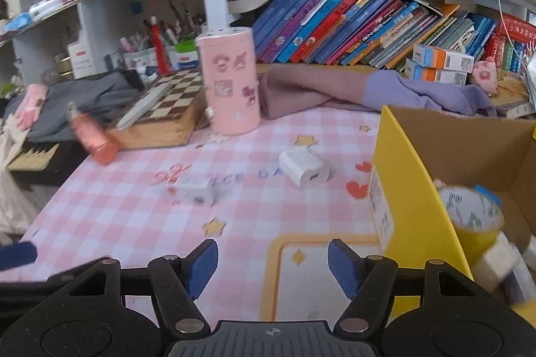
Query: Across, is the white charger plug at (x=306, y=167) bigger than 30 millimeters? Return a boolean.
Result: true
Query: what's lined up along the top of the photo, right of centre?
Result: a row of books
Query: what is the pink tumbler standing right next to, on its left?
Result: a checkered board
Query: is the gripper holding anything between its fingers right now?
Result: no, it's empty
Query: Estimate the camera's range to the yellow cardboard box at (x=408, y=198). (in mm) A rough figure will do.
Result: approximately 189 millimeters
